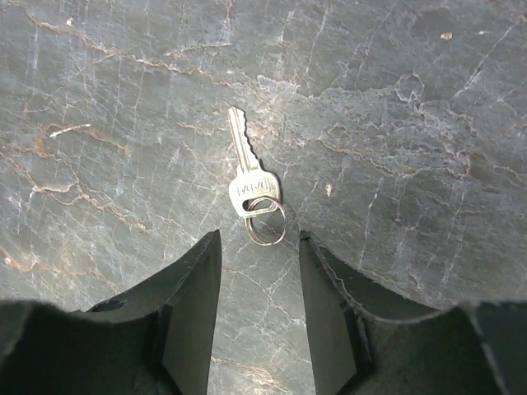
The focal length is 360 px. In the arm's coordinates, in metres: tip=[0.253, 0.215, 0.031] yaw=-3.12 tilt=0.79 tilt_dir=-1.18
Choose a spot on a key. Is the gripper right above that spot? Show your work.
Key: pixel (254, 184)
Where the gripper would land: (277, 225)
Offset right in the image ≈ -0.012 m
Offset up in the image ≈ 0.020 m
Image right, in the arm's axes = (cos(yaw), sin(yaw)) = (cos(-3.12), sin(-3.12)) = (-1.000, -0.022)
Image up, in the arm's axes = (-sin(yaw), cos(yaw)) = (0.022, -1.000)
Move = offset right · image right + offset up · image up = -0.012 · (-1.000, -0.022) + 0.020 · (0.022, -1.000) = (0.012, -0.020) m
Target = tip + move = (0.253, 0.215) + (0.012, -0.020) = (0.265, 0.195) m
Length of the move = √(0.012² + (-0.020)²) = 0.023 m
Lined up (within 0.02 m)? 0.023 ≥ 0.02, so no
